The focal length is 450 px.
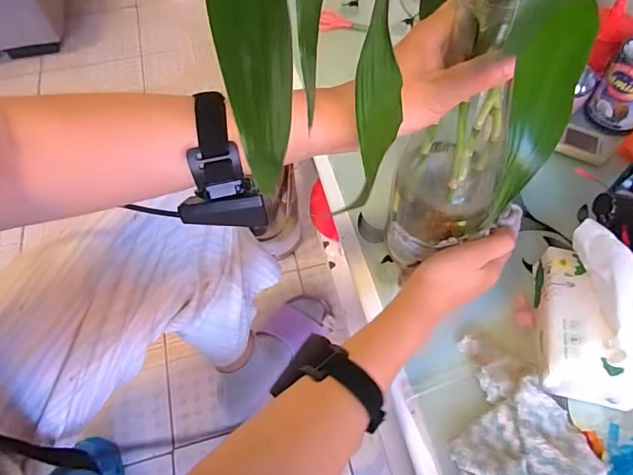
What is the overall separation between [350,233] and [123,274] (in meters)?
0.249

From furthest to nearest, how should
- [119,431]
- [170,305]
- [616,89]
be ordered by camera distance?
[119,431], [616,89], [170,305]

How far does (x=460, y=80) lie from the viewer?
0.300 meters

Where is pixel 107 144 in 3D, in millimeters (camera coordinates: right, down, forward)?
(-137, -62, 306)

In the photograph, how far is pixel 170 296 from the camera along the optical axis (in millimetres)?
505

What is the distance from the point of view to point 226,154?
323 millimetres

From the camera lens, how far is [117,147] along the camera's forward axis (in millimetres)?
308

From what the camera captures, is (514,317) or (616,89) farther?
(616,89)

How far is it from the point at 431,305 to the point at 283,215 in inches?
23.00

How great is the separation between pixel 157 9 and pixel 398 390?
1.628 meters

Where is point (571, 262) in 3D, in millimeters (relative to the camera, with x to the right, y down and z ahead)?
(258, 25, 441)

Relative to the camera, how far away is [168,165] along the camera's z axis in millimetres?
319

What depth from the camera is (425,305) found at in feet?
1.277

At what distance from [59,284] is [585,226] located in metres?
0.507

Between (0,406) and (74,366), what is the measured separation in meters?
0.066

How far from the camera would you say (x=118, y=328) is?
0.475 metres

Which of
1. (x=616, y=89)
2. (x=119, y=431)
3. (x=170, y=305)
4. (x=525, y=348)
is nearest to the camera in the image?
(x=525, y=348)

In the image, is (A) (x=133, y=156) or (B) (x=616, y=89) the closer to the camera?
(A) (x=133, y=156)

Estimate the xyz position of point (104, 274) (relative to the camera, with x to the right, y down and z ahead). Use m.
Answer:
(-0.208, 0.037, 0.455)

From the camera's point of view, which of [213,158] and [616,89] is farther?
[616,89]

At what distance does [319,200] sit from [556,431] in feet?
1.793

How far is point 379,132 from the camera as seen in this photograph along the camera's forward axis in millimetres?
252

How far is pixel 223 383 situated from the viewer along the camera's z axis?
0.858m
